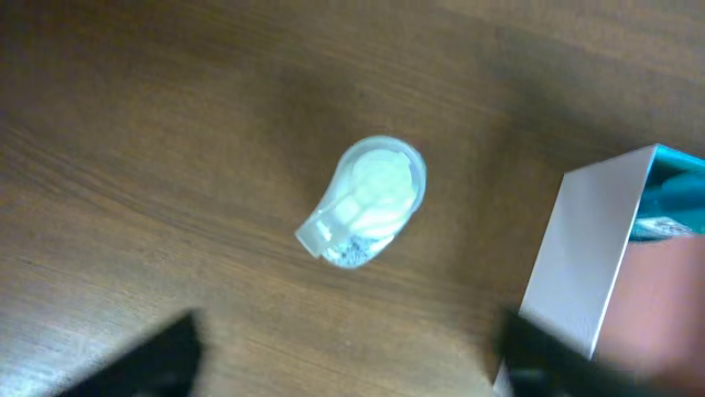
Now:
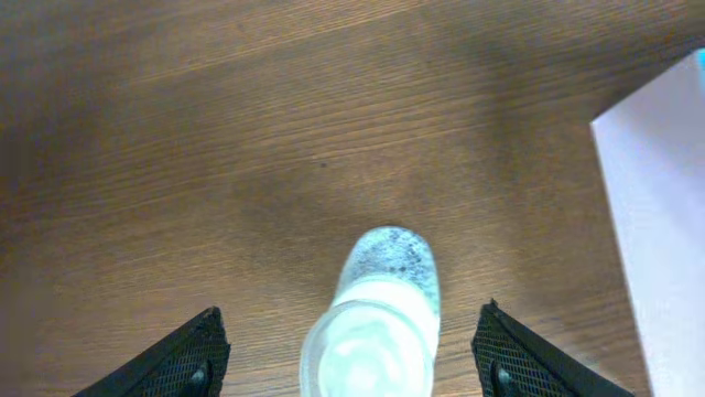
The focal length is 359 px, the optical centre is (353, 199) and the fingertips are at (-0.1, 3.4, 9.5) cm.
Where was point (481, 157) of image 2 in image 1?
[478, 156]
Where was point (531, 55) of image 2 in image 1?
[551, 106]
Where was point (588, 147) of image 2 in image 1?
[552, 190]
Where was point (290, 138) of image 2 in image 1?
[348, 60]
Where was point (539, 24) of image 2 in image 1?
[568, 88]
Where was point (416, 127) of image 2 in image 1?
[445, 108]
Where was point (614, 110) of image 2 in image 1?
[583, 170]
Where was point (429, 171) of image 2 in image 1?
[436, 144]
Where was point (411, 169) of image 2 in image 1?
[424, 135]
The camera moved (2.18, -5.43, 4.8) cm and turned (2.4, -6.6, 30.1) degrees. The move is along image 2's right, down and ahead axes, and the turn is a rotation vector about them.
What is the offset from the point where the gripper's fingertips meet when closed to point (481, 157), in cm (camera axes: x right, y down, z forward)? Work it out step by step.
Match in image 1: (478, 156)
Lens distortion: small
With the camera's turn undone = (478, 156) rotated by (-2.4, 6.6, -30.1) degrees = (487, 99)
Parallax in y = 99 - 157 = -58 px
Pixels from centre = 99 - 199 = -100 px
Depth = (focal length · move down - pixels from centre · move ahead) / parallax = (359 · (-5.43) - (-100) · 4.8) / (-58) = (-1949.37 - (-480)) / (-58) = -1469.37 / (-58) = 25.3 cm
Right of the camera = (x - centre x) · depth / focal length = (481 - 353) · 25.3 / 359 = 9.0 cm
Down from the camera = (y - centre y) · depth / focal length = (157 - 199) · 25.3 / 359 = -3.0 cm
Offset = (right, down, depth) - fingertips = (9.0, -3.0, 25.3) - (-0.1, 3.4, 9.5) = (9.1, -6.4, 15.8) cm
Between the fingers? no
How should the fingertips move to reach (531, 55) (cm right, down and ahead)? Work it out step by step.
Match in image 1: (551, 106)
Lens distortion: small
With the camera's turn undone = (551, 106) rotated by (-2.4, 6.6, -30.1) degrees = (528, 15)
Parallax in y = 15 - 55 = -40 px
Pixels from centre = 15 - 199 = -184 px
Depth = (focal length · move down - pixels from centre · move ahead) / parallax = (359 · (-5.43) - (-184) · 4.8) / (-40) = (-1949.37 - (-883.2)) / (-40) = -1066.17 / (-40) = 26.7 cm
Right of the camera = (x - centre x) · depth / focal length = (531 - 353) · 26.7 / 359 = 13.2 cm
Down from the camera = (y - centre y) · depth / focal length = (55 - 199) · 26.7 / 359 = -10.7 cm
Offset = (right, down, depth) - fingertips = (13.2, -10.7, 26.7) - (-0.1, 3.4, 9.5) = (13.3, -14.1, 17.2) cm
Between the fingers? no
